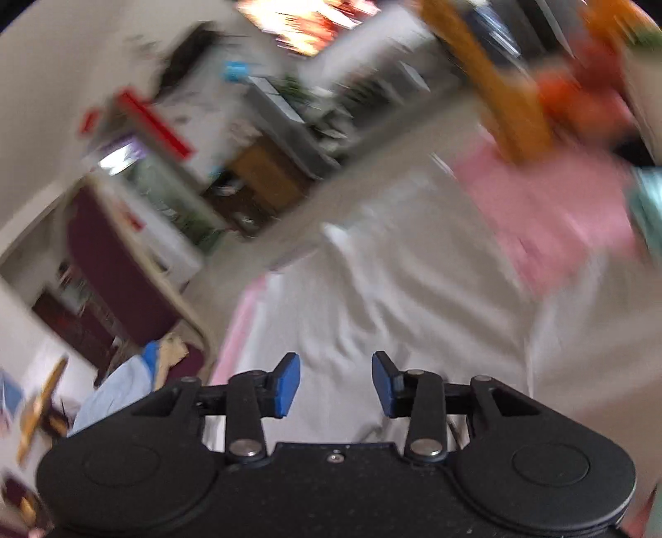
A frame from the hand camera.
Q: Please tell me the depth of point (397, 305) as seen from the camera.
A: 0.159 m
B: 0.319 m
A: B
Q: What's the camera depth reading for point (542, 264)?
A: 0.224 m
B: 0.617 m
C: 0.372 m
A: A
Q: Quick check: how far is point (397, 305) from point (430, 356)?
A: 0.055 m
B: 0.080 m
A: B
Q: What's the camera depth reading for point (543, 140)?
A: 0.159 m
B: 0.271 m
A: B
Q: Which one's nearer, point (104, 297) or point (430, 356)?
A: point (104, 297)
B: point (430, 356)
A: B
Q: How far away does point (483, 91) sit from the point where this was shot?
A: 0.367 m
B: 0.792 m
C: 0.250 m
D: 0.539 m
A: C
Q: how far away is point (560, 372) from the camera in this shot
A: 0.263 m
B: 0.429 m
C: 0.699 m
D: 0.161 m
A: D
